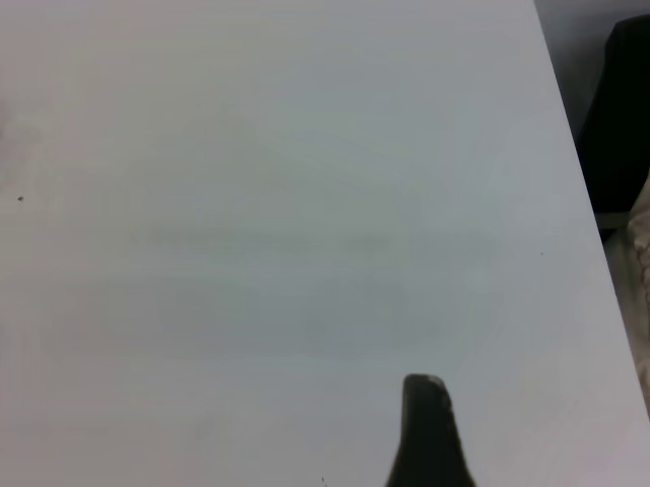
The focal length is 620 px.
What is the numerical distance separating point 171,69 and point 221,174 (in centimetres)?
14.0

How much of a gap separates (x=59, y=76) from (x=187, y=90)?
0.12 meters

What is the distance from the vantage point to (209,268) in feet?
1.70

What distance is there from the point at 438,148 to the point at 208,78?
9.38 inches

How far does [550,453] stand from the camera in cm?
45.6

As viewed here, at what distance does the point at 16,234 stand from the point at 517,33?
541mm

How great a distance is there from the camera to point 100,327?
487mm

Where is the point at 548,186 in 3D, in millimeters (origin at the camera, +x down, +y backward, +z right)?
(-58, -579, 213)

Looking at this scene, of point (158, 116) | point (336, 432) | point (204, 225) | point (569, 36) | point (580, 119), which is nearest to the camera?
point (336, 432)

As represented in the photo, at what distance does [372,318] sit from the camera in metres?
0.50

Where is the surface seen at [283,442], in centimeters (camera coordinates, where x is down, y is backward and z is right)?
(14.1, -45.0, -2.6)

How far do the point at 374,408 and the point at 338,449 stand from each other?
4.1 cm

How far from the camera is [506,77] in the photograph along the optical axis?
64.4 cm

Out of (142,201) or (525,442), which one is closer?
(525,442)

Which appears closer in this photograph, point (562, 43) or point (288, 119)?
point (288, 119)

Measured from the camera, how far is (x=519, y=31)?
67.9cm

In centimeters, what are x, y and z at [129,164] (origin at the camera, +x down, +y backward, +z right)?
(-7.6, -56.5, -17.3)

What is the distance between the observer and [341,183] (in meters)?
0.57

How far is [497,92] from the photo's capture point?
2.077 ft

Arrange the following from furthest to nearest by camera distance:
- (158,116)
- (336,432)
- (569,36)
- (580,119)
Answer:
(580,119) → (569,36) → (158,116) → (336,432)

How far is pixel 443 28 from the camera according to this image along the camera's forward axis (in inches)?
26.57

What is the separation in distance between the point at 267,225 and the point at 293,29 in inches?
9.66
